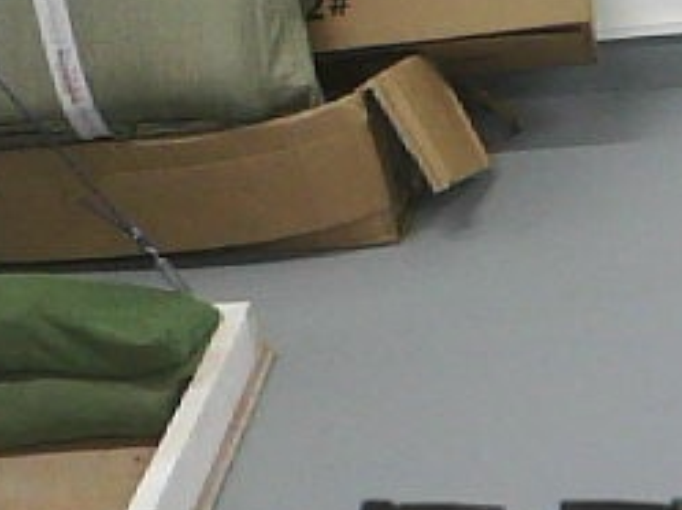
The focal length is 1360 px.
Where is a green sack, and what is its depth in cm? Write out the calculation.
Position in the image: (23, 324)
Edges: (15, 274), (19, 372)
Apparent size = √((19 − 15)² + (372 − 274)²) = 98 px
True size ≈ 12.6 cm
Depth = focal length × true size ÷ apparent size = 1360 × 12.6 ÷ 98 = 174.9 cm
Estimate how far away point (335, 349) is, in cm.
188.8
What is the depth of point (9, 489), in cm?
165.7
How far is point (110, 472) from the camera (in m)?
1.660
